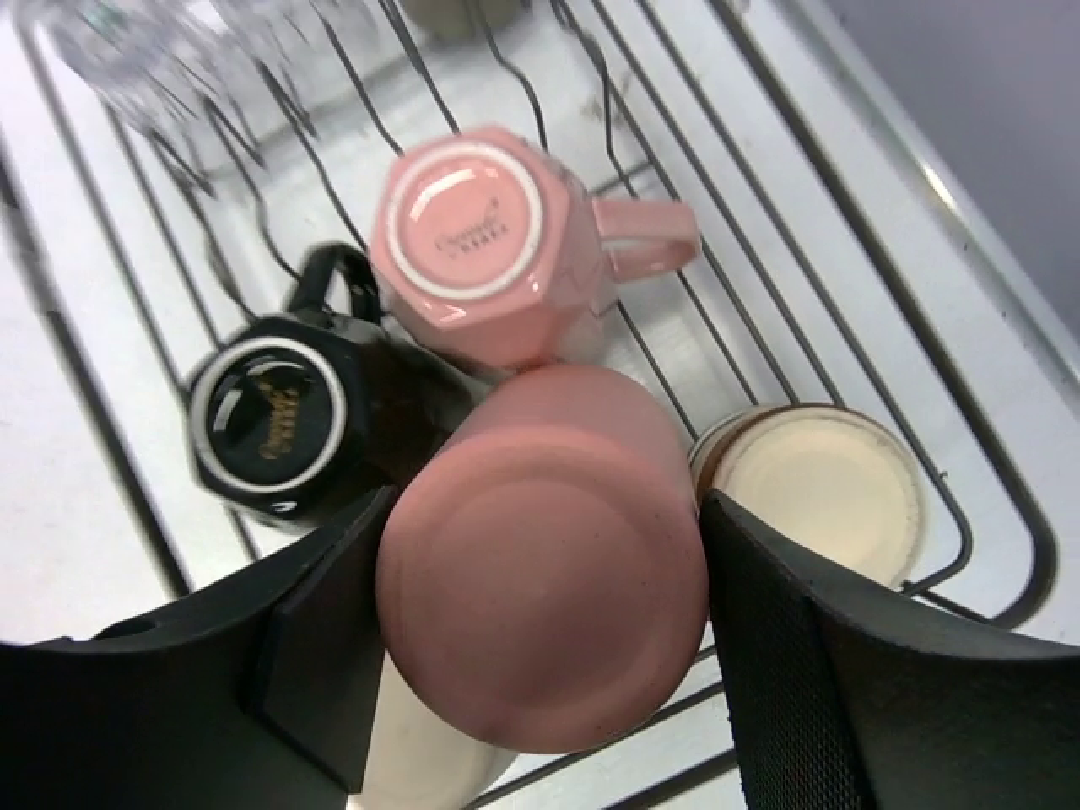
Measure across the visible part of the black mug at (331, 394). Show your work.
Real size ≈ 7.2 cm
Edge pixels: (228, 500), (390, 335)
Size in pixels = √((390 − 228)² + (500 − 335)²) = 231 px
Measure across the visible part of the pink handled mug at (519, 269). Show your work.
Real size ≈ 6.5 cm
Edge pixels: (481, 363), (562, 166)
Size in pixels = √((562 − 481)² + (363 − 166)²) = 213 px
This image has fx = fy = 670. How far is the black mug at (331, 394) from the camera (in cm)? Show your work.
Depth = focal length × real size ÷ size in pixels = 670 × 7.2 ÷ 231 = 20.9 cm
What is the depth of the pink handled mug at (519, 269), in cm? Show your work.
Depth = focal length × real size ÷ size in pixels = 670 × 6.5 ÷ 213 = 20.4 cm
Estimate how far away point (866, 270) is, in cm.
31.1
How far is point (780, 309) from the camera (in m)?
0.313
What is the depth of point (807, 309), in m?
0.312
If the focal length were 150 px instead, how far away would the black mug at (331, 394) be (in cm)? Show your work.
Depth = focal length × real size ÷ size in pixels = 150 × 7.2 ÷ 231 = 4.7 cm
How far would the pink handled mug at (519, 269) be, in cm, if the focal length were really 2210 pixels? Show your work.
Depth = focal length × real size ÷ size in pixels = 2210 × 6.5 ÷ 213 = 67.4 cm
